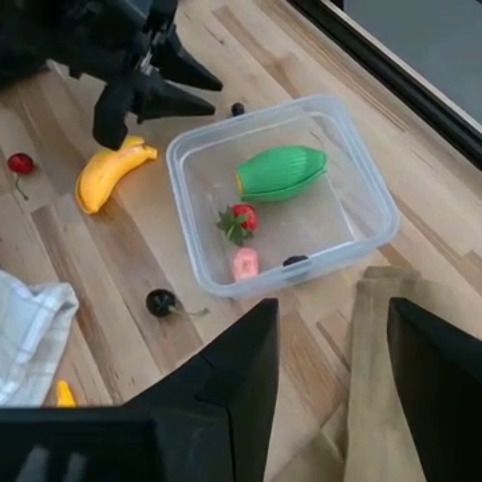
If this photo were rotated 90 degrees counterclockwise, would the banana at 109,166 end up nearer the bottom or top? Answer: Bottom.
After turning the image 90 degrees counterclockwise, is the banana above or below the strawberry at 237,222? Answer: Below.
